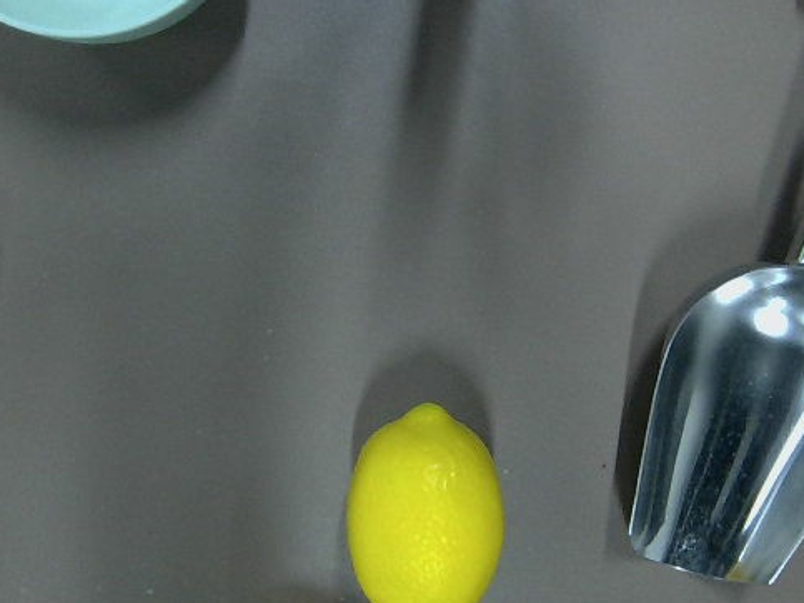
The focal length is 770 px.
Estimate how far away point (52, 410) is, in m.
0.344
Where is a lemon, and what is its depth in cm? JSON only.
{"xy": [425, 522], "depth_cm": 28.9}
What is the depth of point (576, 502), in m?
0.356
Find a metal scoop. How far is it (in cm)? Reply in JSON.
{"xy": [778, 365], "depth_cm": 33.2}
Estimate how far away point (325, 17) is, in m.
0.357
